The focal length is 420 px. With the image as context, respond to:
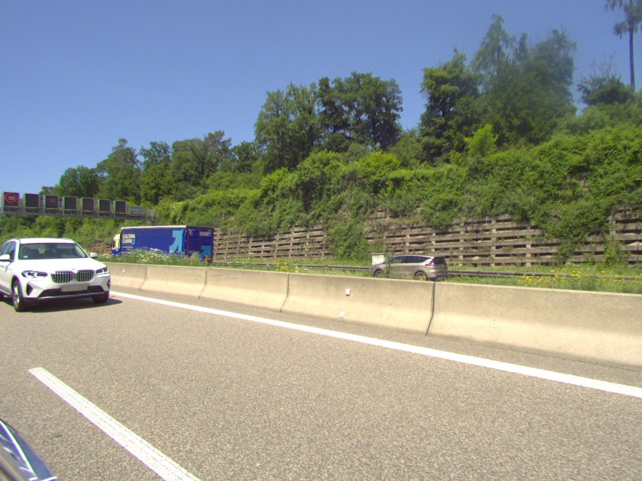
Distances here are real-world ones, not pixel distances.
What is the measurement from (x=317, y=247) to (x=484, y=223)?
16.8m

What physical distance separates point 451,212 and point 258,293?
24.9 metres

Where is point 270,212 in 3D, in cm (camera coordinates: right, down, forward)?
(-559, -314, 4780)

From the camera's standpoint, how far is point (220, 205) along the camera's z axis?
55523mm

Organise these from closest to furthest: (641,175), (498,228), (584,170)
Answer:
(641,175)
(584,170)
(498,228)

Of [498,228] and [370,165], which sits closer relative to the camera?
[498,228]

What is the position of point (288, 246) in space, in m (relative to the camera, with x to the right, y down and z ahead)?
(-3.44, 0.60, 44.47)

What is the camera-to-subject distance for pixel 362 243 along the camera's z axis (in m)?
36.9

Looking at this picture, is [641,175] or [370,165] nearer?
[641,175]

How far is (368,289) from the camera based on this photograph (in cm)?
741

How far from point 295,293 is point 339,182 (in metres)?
32.9

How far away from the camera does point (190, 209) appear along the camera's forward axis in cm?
6057

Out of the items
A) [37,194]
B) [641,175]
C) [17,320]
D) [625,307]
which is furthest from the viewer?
[37,194]

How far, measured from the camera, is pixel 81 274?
11671mm

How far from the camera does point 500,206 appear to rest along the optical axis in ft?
94.4

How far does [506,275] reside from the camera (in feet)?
77.7

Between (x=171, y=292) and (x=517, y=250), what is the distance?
75.4ft

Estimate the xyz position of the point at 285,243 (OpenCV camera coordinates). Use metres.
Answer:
(-3.68, 0.35, 44.49)

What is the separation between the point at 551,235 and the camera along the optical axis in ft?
85.1

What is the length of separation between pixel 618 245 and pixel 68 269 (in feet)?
87.5

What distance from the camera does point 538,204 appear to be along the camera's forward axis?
2710 cm

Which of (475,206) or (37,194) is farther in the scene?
(37,194)

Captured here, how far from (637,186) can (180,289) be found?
83.5ft
